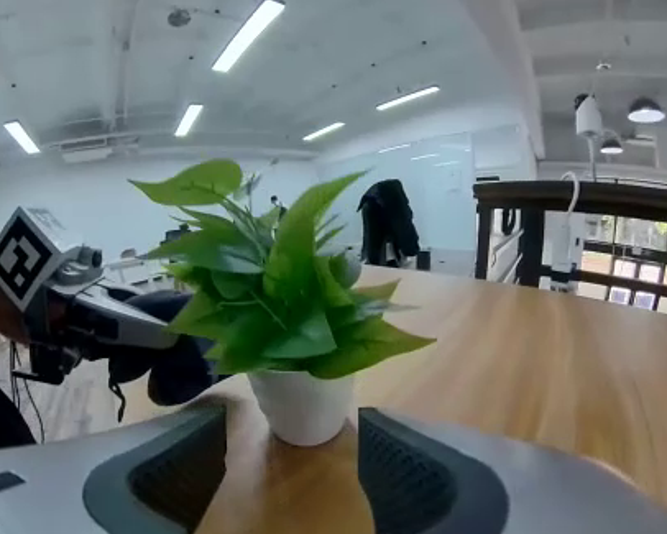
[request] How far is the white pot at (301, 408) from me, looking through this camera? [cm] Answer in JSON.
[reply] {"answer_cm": 17.9}
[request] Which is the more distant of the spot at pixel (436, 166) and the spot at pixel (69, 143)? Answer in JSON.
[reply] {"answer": "spot at pixel (436, 166)"}
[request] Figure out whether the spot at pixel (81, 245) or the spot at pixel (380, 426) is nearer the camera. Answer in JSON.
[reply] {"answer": "spot at pixel (380, 426)"}
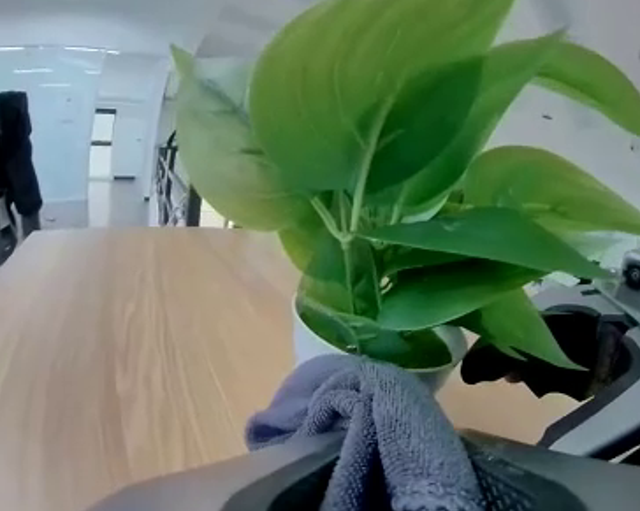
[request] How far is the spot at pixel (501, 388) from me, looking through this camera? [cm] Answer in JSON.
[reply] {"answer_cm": 22.9}
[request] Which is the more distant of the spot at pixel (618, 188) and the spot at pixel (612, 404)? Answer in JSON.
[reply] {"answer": "spot at pixel (618, 188)"}
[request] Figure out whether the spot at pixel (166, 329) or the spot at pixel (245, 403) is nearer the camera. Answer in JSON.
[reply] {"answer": "spot at pixel (245, 403)"}
